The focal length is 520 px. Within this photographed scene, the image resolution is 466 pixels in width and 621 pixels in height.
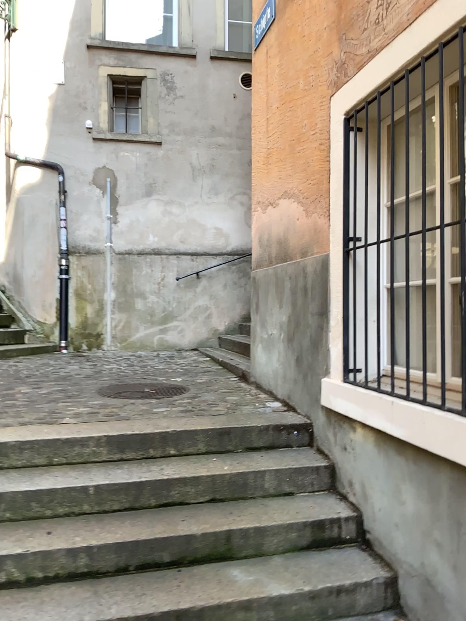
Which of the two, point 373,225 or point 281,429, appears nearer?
point 373,225

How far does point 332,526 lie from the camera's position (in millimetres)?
2529

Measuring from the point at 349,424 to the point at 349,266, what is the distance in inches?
32.8

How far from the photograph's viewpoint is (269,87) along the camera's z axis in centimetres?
391

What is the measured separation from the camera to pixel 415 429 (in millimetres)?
2066

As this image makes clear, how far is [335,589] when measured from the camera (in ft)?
7.18

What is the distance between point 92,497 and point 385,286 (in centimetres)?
176

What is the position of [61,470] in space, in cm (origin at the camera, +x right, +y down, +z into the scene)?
(-90, 84, 268)

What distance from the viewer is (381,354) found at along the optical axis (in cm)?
248

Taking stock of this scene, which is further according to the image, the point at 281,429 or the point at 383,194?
the point at 281,429

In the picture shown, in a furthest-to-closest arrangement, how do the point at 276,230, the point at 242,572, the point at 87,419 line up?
1. the point at 276,230
2. the point at 87,419
3. the point at 242,572

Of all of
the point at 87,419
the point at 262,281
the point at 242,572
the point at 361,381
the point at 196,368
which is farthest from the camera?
the point at 196,368

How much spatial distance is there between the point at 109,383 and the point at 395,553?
2607 millimetres

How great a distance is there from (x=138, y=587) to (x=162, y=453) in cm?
82

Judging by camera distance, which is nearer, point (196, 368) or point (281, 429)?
point (281, 429)

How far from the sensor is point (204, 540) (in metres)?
2.38

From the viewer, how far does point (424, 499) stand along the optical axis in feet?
6.69

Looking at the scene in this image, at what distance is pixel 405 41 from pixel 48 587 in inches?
108

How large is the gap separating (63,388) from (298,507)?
2.18 m

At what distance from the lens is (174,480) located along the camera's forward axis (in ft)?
8.78

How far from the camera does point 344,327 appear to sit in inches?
111

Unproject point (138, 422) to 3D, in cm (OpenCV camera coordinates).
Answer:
(-57, 67, 307)

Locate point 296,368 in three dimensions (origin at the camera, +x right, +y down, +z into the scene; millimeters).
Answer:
(401, 387, 3336)
